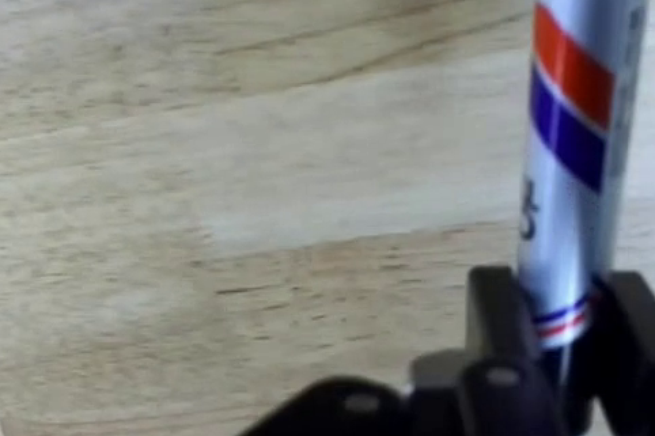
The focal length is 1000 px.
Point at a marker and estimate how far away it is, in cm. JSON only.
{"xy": [568, 230], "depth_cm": 15.1}
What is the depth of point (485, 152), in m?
0.29
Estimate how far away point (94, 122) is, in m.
0.30
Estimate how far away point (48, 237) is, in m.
0.32
